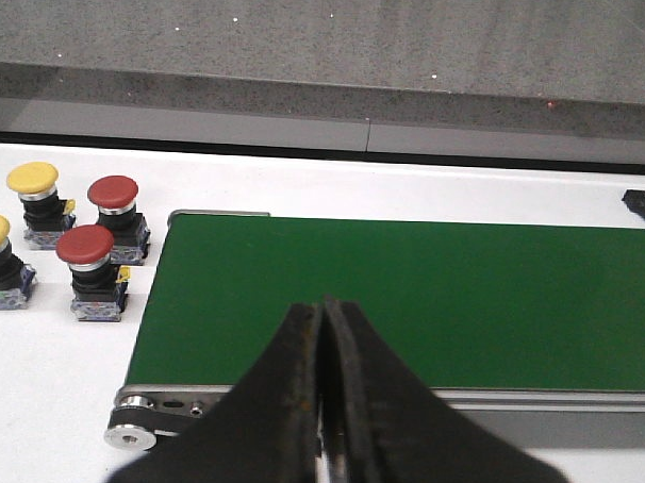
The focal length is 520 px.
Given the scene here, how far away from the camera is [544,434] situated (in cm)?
37.1

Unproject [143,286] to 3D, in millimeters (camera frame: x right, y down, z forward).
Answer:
(-152, 38, 445)

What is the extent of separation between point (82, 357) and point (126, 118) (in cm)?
28.4

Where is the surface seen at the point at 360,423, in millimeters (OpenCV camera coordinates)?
(5, 25, 74)

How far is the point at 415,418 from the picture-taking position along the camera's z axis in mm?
74

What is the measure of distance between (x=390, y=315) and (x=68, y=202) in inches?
11.80

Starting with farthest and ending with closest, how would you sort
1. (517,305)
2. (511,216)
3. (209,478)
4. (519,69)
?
(519,69)
(511,216)
(517,305)
(209,478)

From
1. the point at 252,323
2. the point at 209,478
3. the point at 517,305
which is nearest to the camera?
the point at 209,478

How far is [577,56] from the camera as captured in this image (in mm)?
626

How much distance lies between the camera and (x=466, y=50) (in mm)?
616

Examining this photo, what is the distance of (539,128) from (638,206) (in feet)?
0.435

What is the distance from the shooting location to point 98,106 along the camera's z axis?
1.816ft

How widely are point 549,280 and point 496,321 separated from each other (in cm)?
6.4

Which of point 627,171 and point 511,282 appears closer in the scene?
point 511,282

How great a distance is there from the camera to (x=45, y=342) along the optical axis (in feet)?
1.306

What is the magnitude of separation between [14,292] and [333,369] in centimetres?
38.1

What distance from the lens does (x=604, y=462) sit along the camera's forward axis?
0.364m

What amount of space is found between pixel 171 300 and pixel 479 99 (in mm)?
378

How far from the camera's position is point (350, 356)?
0.307ft

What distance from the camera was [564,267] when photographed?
1.311 feet

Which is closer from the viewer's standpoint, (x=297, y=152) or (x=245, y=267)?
(x=245, y=267)

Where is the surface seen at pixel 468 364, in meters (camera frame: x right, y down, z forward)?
(0.091, 0.076, 0.332)

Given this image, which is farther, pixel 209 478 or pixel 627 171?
pixel 627 171
